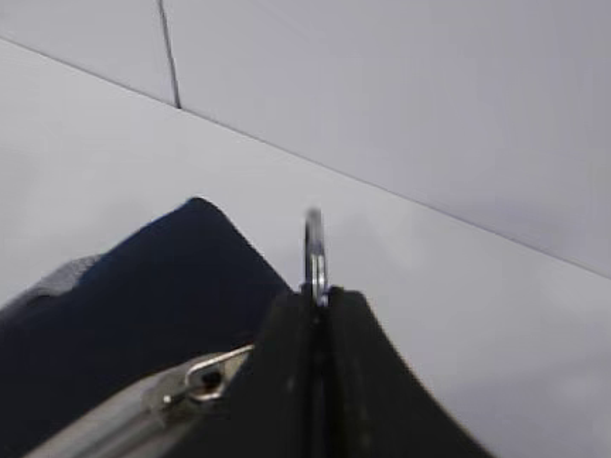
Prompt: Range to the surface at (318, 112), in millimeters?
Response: approximately 514 millimeters

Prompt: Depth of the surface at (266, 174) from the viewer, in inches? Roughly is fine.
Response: approximately 22 inches

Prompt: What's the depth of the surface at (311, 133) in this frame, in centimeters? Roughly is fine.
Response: approximately 54 centimeters

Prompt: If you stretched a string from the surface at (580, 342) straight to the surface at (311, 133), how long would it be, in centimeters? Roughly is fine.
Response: approximately 24 centimeters

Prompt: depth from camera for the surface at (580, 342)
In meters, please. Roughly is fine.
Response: approximately 0.42 meters

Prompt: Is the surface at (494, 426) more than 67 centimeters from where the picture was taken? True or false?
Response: false

